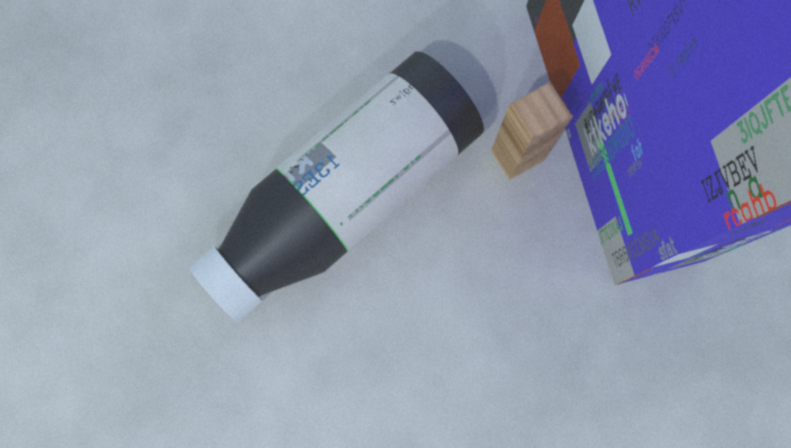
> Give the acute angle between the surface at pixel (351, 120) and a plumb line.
Around 54°.
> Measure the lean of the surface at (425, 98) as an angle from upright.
Around 87°.
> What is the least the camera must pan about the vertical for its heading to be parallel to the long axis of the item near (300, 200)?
Around 48°.
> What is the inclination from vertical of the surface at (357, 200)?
Around 54°.
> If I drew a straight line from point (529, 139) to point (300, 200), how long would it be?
Around 9cm.
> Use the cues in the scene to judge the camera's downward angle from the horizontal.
Around 78°.
